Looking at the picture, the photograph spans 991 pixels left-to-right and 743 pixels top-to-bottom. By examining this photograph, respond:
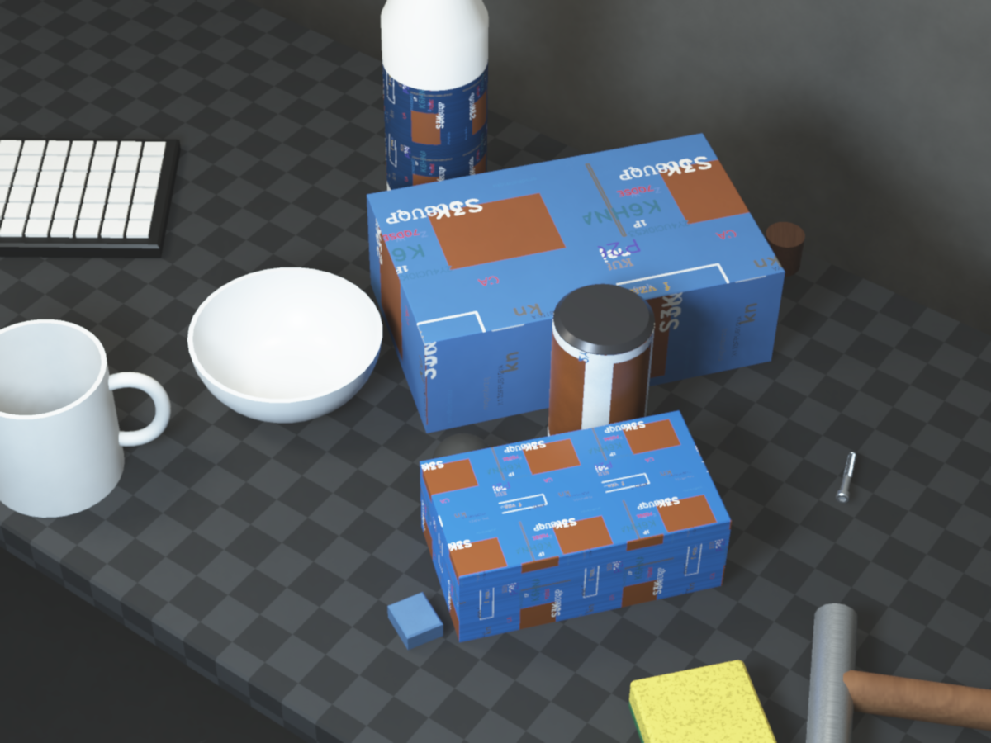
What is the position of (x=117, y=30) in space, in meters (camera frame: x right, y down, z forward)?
(-0.324, -0.293, 1.692)

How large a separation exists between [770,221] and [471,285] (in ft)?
1.807

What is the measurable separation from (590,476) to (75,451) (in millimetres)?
332

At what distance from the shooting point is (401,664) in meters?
1.226

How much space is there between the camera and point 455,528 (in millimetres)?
1218

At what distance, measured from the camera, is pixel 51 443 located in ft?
4.130

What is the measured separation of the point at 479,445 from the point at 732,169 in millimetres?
598

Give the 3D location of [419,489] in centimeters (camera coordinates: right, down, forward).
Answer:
(-5.2, 7.9, 132.8)

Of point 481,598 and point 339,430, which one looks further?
point 339,430

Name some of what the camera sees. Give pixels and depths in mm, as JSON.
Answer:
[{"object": "box", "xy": [572, 524], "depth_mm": 1222}]

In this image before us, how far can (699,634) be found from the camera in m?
1.245

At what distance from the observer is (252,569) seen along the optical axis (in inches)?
50.33

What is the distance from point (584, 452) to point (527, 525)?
0.072 meters

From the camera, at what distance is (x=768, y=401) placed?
139.0 cm

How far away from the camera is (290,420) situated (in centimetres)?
133.6

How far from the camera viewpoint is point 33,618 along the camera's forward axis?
82.03 inches

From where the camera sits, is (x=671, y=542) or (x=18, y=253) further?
(x=18, y=253)

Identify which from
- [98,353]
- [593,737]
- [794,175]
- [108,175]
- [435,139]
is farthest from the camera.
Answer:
[794,175]
